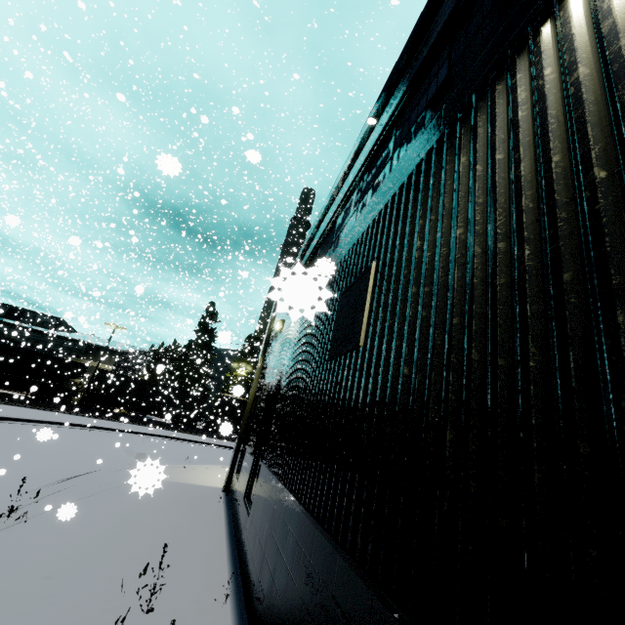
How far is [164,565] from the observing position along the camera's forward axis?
518 centimetres

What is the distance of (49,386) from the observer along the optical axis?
97.2 ft

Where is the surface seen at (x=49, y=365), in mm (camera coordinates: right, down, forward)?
(-24989, 5053, 29672)

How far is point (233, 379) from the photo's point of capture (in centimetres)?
4622

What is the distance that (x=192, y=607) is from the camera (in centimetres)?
425

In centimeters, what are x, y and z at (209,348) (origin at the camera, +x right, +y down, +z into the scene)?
(-1709, 591, 5184)

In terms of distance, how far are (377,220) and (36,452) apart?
1517 cm

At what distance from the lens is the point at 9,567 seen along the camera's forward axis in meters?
4.22

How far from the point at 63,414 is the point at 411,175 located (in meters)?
30.7

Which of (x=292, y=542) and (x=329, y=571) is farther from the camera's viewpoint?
(x=292, y=542)

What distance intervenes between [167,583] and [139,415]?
42725mm

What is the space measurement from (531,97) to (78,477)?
39.6 feet

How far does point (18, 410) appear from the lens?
806 inches

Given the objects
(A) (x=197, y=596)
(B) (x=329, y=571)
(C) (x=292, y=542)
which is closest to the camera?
(B) (x=329, y=571)

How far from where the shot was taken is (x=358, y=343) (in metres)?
3.19

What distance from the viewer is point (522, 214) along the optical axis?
162cm

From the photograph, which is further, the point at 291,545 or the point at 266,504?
the point at 266,504

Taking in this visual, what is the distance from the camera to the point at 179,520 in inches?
290

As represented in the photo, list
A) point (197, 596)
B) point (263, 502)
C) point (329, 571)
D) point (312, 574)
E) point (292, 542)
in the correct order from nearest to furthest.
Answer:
point (329, 571) → point (312, 574) → point (292, 542) → point (197, 596) → point (263, 502)

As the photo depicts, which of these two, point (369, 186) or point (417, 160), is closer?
point (417, 160)

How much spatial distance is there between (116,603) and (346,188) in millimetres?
7514

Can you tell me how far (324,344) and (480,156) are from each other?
9.98 ft

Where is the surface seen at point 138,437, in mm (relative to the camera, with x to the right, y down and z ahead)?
(-12551, 9035, 22500)
